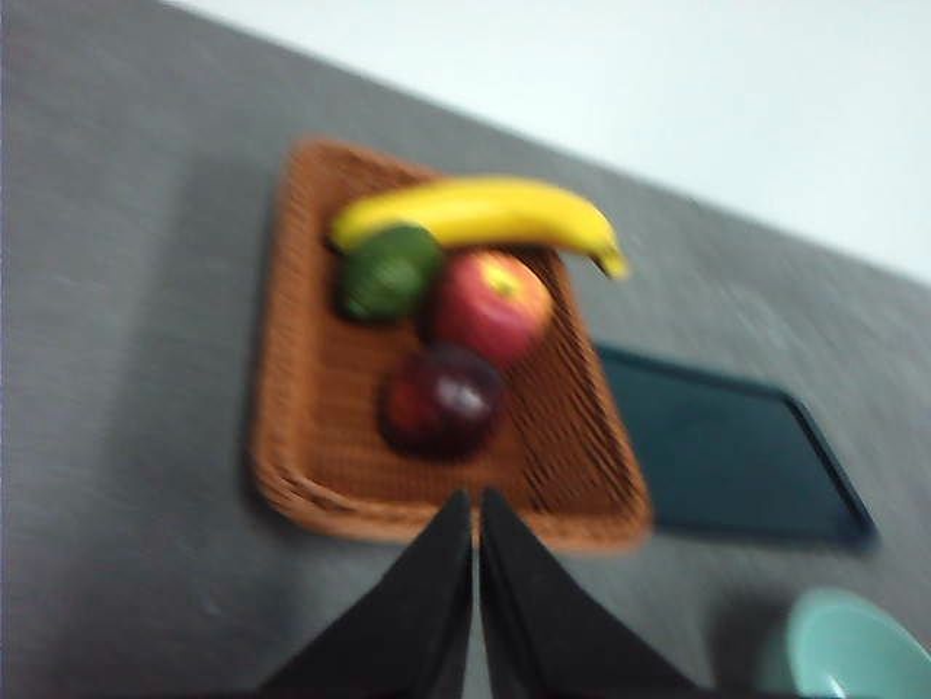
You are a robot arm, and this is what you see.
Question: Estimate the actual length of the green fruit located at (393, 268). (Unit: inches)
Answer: 2.8 inches

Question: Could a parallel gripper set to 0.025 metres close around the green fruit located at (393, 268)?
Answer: no

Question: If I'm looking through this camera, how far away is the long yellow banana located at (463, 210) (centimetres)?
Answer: 44.0 centimetres

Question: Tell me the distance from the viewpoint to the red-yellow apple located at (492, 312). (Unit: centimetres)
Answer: 37.5 centimetres

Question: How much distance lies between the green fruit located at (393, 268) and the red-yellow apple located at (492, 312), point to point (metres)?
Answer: 0.063 metres

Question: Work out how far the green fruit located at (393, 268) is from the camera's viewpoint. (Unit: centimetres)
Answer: 38.2 centimetres

